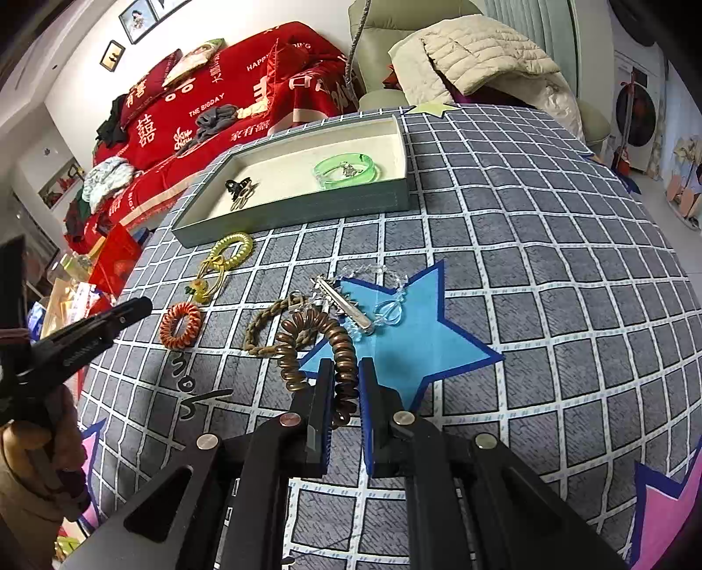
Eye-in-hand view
As far as I can tell, the spot at pixel x=376, y=142 is 13.5in from the camera.
As far as I can tell, the spot at pixel x=475, y=253 is 7.6in from the camera.
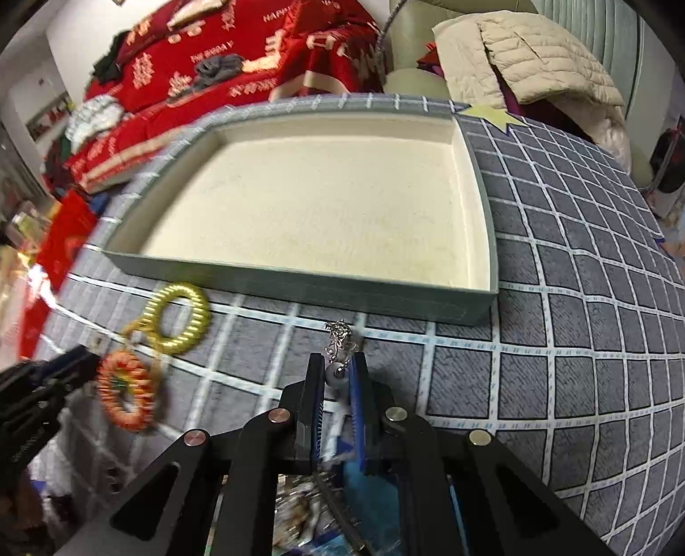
As far as I can tell, the spot at pixel x=178, y=175 is 9.8in from the camera.
As far as I can tell, the spot at pixel x=265, y=104 is 14.9in from the camera.
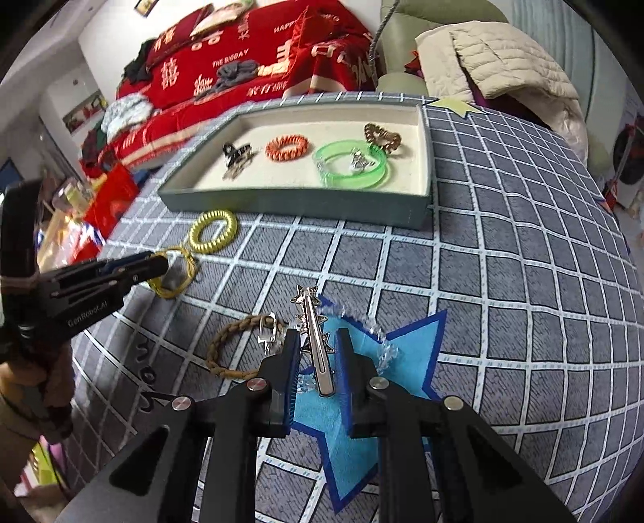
As far as I can tell, the spot at pixel x=250, y=223 is 8.8in from the camera.
As far as I can tell, the spot at pixel x=323, y=432 is 4.8in from the camera.
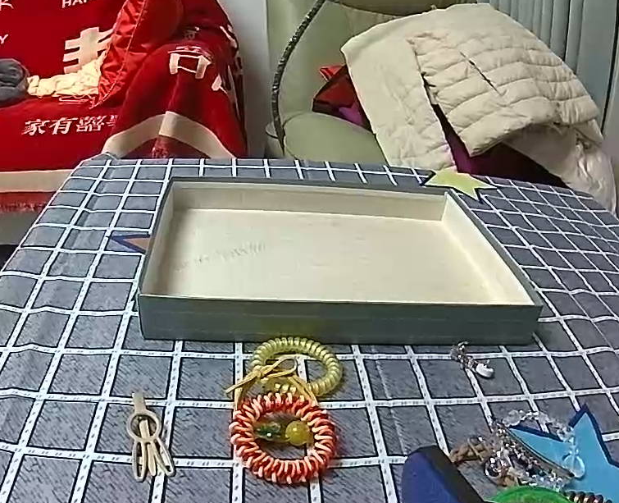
As far as I can tell, the spot at pixel x=422, y=167 is 34.0in from the camera.
As far as I can tell, the spot at pixel x=384, y=340 is 13.4in from the camera.
